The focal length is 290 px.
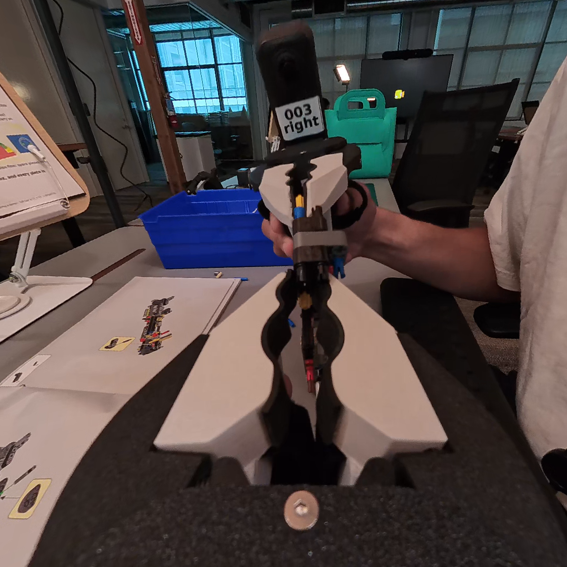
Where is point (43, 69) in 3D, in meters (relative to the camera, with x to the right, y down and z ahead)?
(-2.903, -2.588, 4.097)

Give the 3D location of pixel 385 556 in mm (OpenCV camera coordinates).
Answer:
(16, 42, 40)

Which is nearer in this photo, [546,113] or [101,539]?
[101,539]

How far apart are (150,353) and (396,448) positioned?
1.144 ft

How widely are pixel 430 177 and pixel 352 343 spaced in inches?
52.91

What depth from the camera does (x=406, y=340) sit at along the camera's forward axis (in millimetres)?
90

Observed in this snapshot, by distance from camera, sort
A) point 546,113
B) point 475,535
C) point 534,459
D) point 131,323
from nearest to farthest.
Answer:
point 475,535 → point 534,459 → point 546,113 → point 131,323

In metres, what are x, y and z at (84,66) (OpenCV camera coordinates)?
(-2.773, -3.024, 4.688)

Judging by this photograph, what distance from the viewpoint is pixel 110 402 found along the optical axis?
269 millimetres

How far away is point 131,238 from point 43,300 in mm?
295

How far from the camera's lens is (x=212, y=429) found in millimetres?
65

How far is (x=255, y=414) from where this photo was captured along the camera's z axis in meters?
0.068

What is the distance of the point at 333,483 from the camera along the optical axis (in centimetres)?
19.8

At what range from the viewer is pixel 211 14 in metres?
5.288

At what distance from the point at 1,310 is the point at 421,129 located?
1.498 m

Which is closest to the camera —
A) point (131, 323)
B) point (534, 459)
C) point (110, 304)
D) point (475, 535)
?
point (475, 535)

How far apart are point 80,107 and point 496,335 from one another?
3.117 ft

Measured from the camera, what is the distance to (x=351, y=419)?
65 millimetres

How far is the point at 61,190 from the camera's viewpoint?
0.488m

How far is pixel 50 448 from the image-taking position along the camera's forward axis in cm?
23.4

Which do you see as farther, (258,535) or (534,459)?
(534,459)

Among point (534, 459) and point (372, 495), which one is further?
point (534, 459)

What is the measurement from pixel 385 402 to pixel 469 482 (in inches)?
0.90
